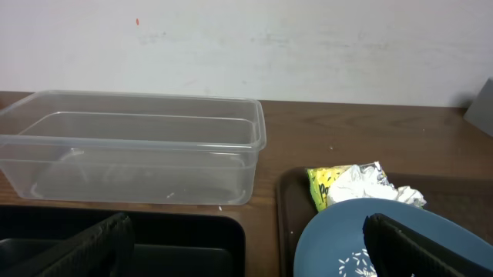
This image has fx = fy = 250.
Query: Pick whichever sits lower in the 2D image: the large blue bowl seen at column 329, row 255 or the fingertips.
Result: The large blue bowl seen at column 329, row 255
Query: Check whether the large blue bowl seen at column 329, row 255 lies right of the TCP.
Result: Yep
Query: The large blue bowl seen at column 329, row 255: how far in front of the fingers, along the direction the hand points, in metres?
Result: 0.104m
